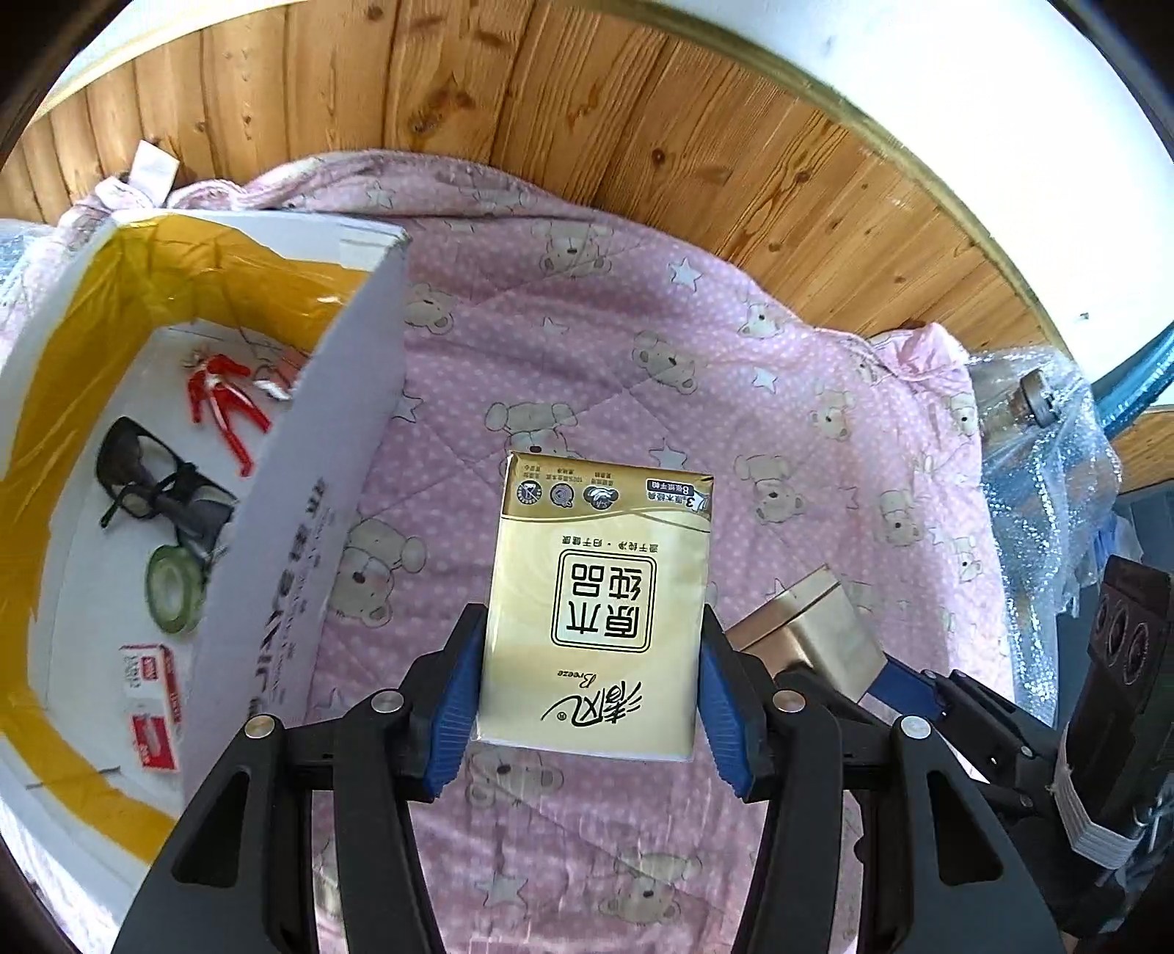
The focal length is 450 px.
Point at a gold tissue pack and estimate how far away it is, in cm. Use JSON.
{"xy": [599, 602], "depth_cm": 10.1}
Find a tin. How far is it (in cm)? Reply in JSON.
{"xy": [815, 632], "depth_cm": 13.8}
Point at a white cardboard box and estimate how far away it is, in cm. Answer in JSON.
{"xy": [323, 456], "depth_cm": 15.4}
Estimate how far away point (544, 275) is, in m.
0.31
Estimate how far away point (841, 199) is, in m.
0.28
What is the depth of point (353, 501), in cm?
21.5
